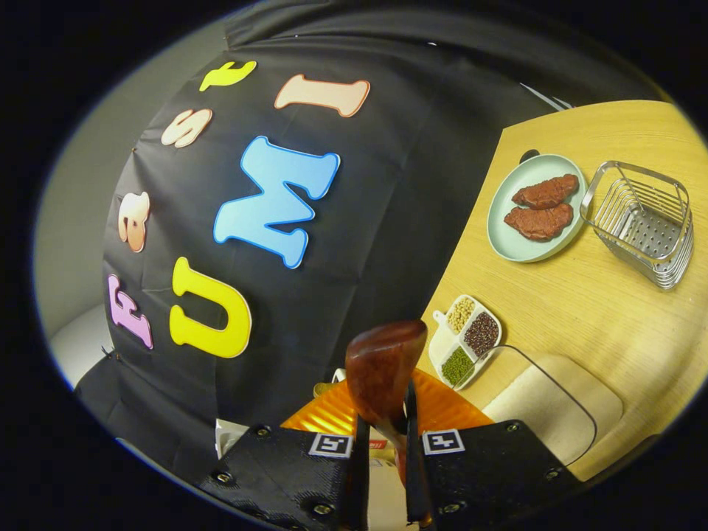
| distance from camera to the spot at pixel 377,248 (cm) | 59.0 |
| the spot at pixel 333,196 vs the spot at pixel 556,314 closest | spot at pixel 556,314 |
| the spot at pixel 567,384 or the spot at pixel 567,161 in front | spot at pixel 567,384 |
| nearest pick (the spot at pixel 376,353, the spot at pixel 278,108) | spot at pixel 376,353 |
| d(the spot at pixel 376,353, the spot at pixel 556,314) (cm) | 26.7 |
